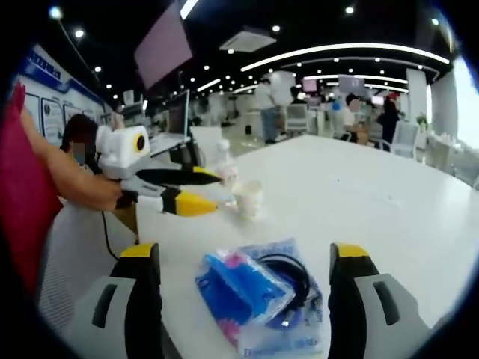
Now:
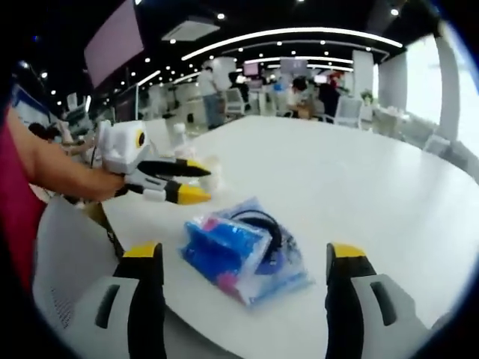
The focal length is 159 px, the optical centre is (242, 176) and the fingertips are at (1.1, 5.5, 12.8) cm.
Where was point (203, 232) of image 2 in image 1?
[218, 269]
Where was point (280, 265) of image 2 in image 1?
[295, 323]
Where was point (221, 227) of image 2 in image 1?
[242, 267]
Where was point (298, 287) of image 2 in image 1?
[302, 353]
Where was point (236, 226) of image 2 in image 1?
[256, 268]
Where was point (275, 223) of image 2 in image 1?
[305, 272]
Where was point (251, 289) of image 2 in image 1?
[251, 341]
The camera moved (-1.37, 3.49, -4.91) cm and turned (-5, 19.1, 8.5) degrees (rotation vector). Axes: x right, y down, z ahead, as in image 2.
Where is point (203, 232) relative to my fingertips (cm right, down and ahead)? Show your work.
Match in image 1: (218, 269)
Lens distortion: too large to triangulate
Depth ≈ 23.9 cm
Right of the camera ≈ -6.3 cm
Down from the camera ≈ 9.1 cm
From the fingertips = (right, down, depth) − fingertips = (-6.3, 9.1, 23.9) − (1.1, 5.5, 12.8) = (-7.4, 3.6, 11.1) cm
If I closed now, would that point be between the fingertips? no
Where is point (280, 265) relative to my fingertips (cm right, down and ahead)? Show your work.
Match in image 1: (295, 323)
Lens distortion: too large to triangulate
Depth ≈ 21.4 cm
Right of the camera ≈ 5.8 cm
Down from the camera ≈ 13.7 cm
From the fingertips = (right, down, depth) − fingertips = (5.8, 13.7, 21.4) − (1.1, 5.5, 12.8) = (4.7, 8.2, 8.6) cm
If I closed now, would that point be between the fingertips? no
